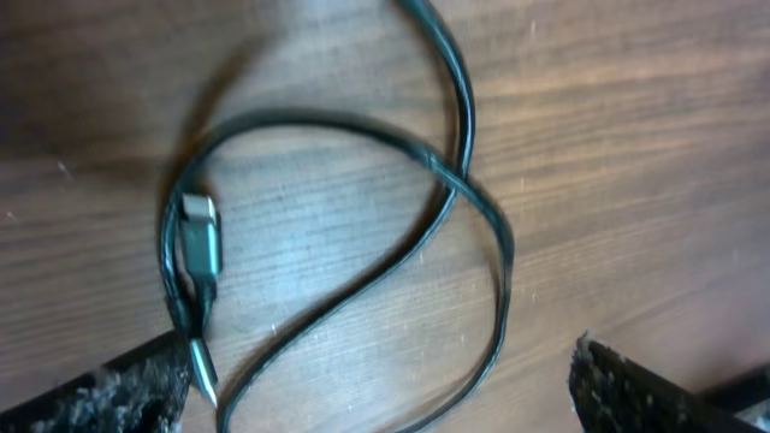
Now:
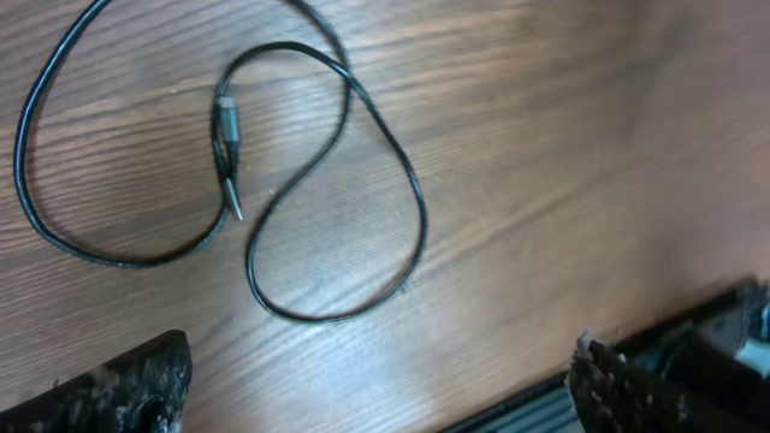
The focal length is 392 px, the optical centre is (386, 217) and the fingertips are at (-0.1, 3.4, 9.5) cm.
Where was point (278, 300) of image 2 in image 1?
out of view
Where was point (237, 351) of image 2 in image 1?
out of view
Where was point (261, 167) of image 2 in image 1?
[259, 294]
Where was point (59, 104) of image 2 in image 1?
out of view
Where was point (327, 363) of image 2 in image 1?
out of view
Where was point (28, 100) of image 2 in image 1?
out of view
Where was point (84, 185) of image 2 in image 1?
out of view
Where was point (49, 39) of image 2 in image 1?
out of view
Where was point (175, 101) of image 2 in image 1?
[62, 188]
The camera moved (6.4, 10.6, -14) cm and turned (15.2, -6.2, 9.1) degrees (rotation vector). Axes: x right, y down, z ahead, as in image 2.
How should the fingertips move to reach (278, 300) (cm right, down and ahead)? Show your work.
Same point in image 1: out of view, so can't triangulate
Depth ~ 30.3 cm
Right of the camera = (x - centre x) * depth / focal length = (278 - 386) * 30.3 / 392 = -8.3 cm
Down from the camera = (y - centre y) * depth / focal length = (300 - 217) * 30.3 / 392 = 6.4 cm
Offset = (right, down, depth) - fingertips = (-8.3, 6.4, 30.3) - (-0.1, 3.4, 9.5) = (-8.2, 3.0, 20.8) cm
Is that point where the fingertips would close? no
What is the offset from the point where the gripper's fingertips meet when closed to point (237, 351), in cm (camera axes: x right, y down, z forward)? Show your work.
Same point in image 1: out of view, so can't triangulate
Depth ~ 30.4 cm
Right of the camera = (x - centre x) * depth / focal length = (237 - 386) * 30.4 / 392 = -11.6 cm
Down from the camera = (y - centre y) * depth / focal length = (351 - 217) * 30.4 / 392 = 10.4 cm
Offset = (right, down, depth) - fingertips = (-11.6, 10.4, 30.4) - (-0.1, 3.4, 9.5) = (-11.5, 7.0, 20.9) cm
Is that point where the fingertips would close? no
